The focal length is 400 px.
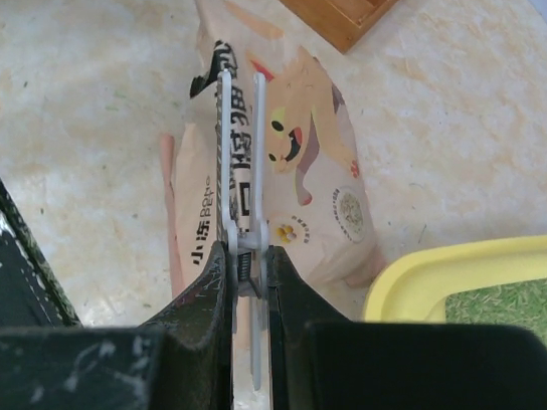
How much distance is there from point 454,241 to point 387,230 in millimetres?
80

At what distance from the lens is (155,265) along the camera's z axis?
1.200 feet

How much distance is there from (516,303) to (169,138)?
0.402 m

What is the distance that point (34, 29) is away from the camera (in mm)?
403

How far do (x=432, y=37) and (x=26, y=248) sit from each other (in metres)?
0.523

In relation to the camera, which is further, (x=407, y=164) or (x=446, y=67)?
(x=446, y=67)

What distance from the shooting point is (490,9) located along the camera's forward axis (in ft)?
1.775

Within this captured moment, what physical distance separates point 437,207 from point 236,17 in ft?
0.979

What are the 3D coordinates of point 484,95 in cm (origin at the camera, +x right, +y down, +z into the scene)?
(26.7, -13.9, 49.7)

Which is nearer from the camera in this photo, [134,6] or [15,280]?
[15,280]

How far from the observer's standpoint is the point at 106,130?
0.390 metres

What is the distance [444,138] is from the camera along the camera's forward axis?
468mm

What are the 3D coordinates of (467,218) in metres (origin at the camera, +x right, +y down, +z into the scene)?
(0.218, 0.015, 0.445)

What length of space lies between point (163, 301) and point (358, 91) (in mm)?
315

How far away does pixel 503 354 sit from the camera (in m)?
0.033

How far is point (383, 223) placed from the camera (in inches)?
16.68

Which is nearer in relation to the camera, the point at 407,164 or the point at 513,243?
the point at 513,243

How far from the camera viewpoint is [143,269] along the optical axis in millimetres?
363

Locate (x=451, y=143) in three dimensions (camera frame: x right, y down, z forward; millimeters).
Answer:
(212, -74, 468)

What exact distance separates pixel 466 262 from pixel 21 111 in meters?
0.428

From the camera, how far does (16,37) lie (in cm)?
39.7

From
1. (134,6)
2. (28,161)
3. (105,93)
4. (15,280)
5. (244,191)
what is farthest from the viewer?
(134,6)

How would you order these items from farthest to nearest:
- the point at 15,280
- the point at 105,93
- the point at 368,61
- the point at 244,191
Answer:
1. the point at 368,61
2. the point at 105,93
3. the point at 15,280
4. the point at 244,191
